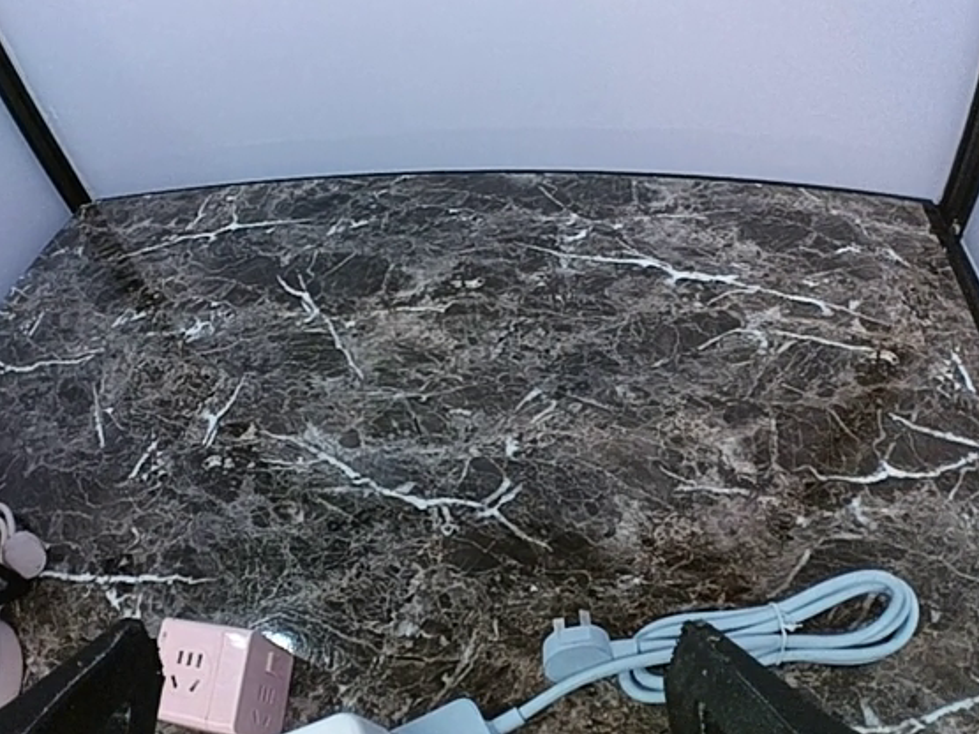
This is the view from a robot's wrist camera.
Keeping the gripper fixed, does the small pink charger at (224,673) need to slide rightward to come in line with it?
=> Yes.
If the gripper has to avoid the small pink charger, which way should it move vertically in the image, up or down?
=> Up.
